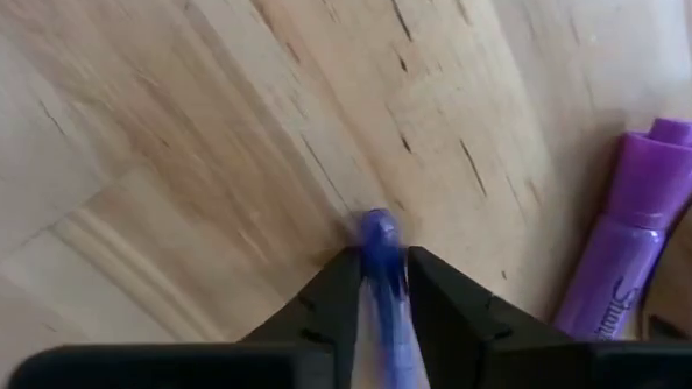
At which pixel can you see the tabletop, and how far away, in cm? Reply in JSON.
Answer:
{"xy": [145, 162], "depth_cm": 7.9}

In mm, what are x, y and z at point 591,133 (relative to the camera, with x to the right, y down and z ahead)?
(61, -15, 93)

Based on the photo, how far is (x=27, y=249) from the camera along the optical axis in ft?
0.271

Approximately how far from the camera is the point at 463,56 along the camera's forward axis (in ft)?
0.263

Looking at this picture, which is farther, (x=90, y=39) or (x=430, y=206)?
(x=430, y=206)

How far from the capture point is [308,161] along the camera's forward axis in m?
0.084

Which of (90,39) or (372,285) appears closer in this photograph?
(90,39)

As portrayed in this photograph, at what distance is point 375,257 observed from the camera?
9.7cm

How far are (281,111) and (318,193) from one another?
21mm

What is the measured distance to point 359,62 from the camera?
0.254 ft

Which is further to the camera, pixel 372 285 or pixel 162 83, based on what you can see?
pixel 372 285

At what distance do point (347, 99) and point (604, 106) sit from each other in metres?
0.063

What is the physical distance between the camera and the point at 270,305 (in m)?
0.099

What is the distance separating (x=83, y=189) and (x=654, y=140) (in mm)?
134

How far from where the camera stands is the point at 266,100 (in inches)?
3.06

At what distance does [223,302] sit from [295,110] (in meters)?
0.053

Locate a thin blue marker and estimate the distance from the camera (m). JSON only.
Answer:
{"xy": [380, 249], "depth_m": 0.096}

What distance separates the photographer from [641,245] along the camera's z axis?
0.336 feet

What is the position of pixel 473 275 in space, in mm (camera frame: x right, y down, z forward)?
(36, 23, 106)
